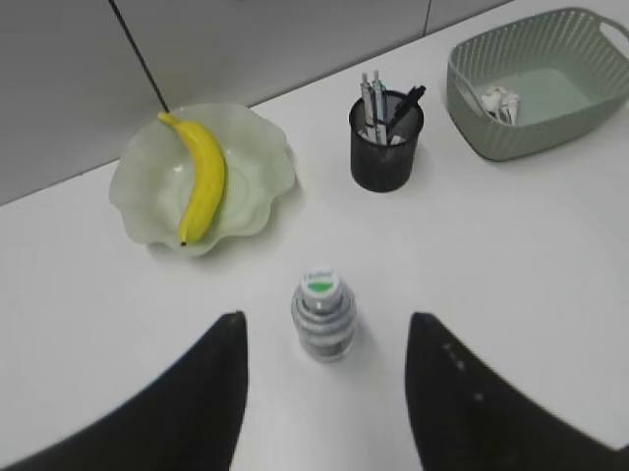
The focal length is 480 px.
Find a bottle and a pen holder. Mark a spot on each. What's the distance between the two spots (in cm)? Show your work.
Bottle: at (324, 304), depth: about 37.2 cm
Pen holder: at (380, 167), depth: about 54.9 cm
Gap across the image: about 14.2 cm
Depth gap = 54.9 - 37.2 = 17.7 cm
Straight-line distance = sqrt(gap across the image^2 + depth gap^2) = sqrt(14.2^2 + 17.7^2) = 22.7 cm
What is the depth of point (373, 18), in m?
0.646
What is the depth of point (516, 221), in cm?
57.0
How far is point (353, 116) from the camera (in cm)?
53.7
